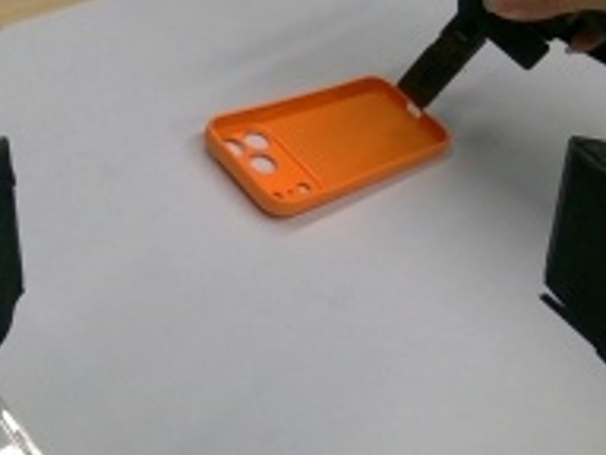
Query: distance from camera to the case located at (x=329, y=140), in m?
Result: About 0.418 m
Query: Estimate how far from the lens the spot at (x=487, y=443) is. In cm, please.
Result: About 30.6 cm
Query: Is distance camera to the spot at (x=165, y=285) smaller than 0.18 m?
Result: No
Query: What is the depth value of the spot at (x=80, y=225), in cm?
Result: About 32.2 cm
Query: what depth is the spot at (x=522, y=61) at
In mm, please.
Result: About 390 mm
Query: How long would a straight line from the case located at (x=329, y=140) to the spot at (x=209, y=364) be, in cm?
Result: About 17.7 cm
